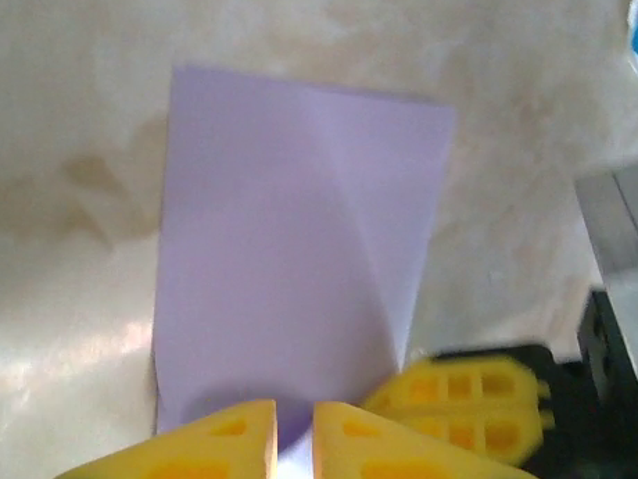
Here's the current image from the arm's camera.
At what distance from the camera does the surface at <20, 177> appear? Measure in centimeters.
approx. 9.9 cm
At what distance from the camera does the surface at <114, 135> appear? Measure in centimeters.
approx. 11.0 cm
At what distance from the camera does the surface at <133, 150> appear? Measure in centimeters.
approx. 11.3 cm
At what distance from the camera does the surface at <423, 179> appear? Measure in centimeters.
approx. 18.3 cm
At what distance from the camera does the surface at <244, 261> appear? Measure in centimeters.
approx. 14.2 cm
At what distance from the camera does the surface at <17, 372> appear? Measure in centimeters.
approx. 10.9 cm
